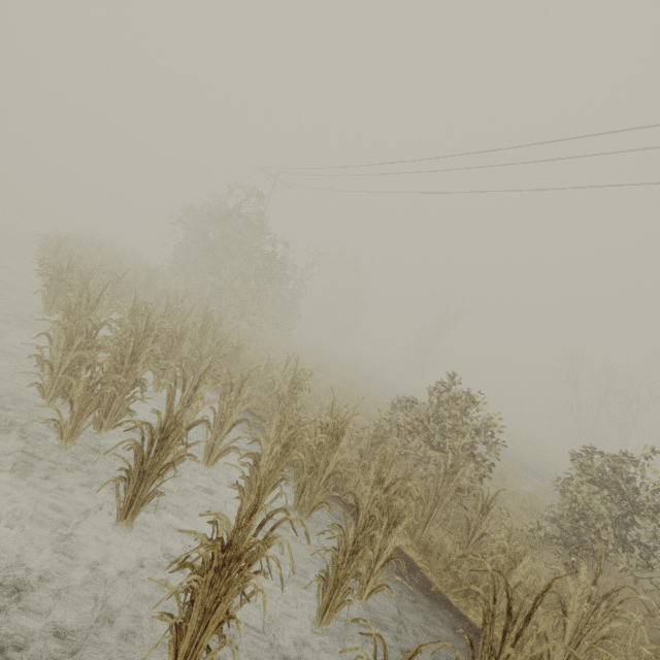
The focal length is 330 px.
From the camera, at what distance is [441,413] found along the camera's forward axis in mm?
7910

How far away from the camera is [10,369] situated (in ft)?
19.3

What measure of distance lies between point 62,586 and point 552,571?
23.2 feet

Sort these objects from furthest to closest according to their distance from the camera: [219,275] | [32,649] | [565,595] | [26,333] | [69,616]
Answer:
[219,275], [26,333], [565,595], [69,616], [32,649]

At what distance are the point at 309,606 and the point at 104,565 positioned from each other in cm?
218

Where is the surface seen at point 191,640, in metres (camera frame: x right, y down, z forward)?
(-1.01, 2.26, 2.39)

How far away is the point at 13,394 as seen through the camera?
5.23 metres

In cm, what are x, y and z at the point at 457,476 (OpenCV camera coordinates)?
(219, 253, 568)

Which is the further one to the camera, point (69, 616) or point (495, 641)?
point (495, 641)

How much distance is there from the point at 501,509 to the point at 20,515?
6243mm

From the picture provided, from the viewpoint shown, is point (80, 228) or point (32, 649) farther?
point (80, 228)

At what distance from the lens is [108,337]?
221 inches

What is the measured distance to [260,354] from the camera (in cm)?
1412

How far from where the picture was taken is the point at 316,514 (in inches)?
213

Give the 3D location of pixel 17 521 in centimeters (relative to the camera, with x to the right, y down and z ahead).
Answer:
(-310, 189, 326)

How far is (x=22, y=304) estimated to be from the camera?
31.0ft

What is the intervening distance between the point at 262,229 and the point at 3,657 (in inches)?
685

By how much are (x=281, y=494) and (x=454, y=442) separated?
165 inches

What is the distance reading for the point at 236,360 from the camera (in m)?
9.67

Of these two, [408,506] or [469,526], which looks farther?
[408,506]

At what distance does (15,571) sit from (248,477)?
2511 mm

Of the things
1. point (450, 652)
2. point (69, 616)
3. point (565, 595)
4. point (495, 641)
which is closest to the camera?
point (69, 616)
